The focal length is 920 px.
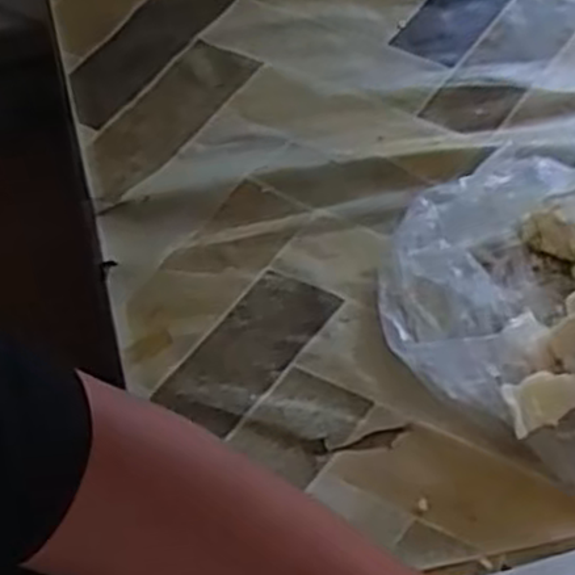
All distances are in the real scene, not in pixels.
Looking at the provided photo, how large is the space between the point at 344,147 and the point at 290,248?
87mm

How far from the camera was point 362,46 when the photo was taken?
0.683m

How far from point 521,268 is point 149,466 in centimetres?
29.4

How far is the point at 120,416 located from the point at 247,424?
15.1 centimetres

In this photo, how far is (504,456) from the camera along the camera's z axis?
531mm

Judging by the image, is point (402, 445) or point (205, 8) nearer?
point (402, 445)

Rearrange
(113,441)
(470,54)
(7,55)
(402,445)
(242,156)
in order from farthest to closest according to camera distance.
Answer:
(7,55) → (470,54) → (242,156) → (402,445) → (113,441)

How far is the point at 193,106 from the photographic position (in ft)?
2.096

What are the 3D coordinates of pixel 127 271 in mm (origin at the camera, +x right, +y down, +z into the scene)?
(-100, -10, 570)

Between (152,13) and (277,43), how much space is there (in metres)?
0.098

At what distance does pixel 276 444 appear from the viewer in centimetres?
52.4

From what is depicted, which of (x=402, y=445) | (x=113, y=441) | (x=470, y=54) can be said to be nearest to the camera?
(x=113, y=441)

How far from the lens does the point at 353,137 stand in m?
0.632

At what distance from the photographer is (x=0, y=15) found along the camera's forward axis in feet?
2.995

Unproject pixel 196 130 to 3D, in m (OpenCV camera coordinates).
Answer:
(-0.062, -0.106, 0.626)

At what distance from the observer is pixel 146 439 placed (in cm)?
39.0

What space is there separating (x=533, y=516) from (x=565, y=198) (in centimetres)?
20.0

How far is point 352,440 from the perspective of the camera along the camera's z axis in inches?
20.81

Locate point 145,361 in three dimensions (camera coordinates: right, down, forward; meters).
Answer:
(-0.085, 0.044, 0.542)

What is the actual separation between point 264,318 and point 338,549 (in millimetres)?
190

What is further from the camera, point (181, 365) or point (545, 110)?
point (545, 110)

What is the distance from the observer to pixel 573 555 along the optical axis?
1.646 feet

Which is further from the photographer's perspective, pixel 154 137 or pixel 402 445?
pixel 154 137
